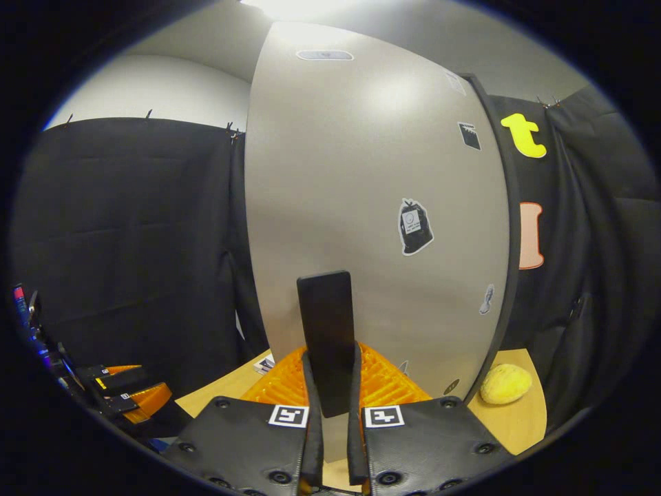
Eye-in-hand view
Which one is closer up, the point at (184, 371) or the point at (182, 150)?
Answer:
The point at (184, 371)
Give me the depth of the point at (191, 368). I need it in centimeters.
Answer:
95.8 centimetres
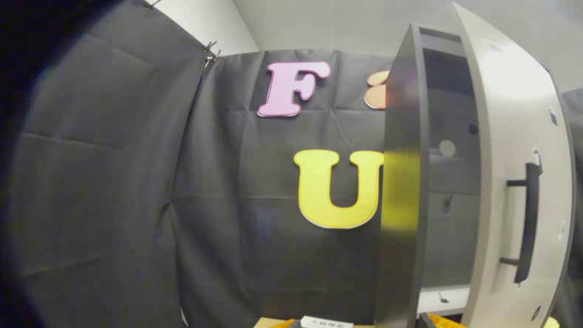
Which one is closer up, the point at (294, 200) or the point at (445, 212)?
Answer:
The point at (445, 212)
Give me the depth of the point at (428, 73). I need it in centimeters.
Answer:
57.5 centimetres
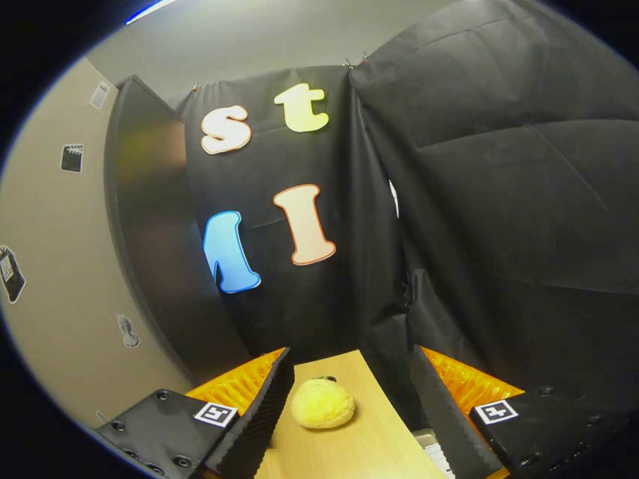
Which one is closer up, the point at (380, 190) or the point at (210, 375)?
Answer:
The point at (210, 375)
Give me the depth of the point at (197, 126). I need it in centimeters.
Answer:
67.9 centimetres
